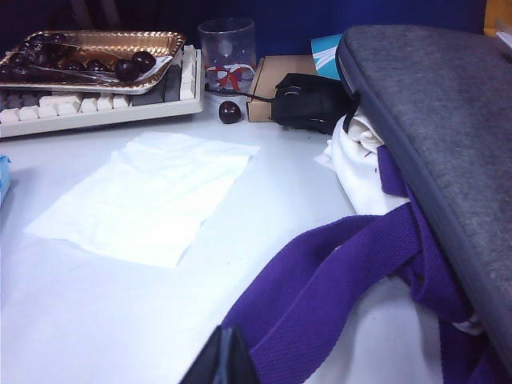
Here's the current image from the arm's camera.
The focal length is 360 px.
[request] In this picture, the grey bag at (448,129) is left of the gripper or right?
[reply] In the photo, the grey bag at (448,129) is found to the right of the gripper.
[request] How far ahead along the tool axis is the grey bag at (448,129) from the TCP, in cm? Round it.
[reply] The along-axis distance from the fingertips to the grey bag at (448,129) works out to 17 cm.
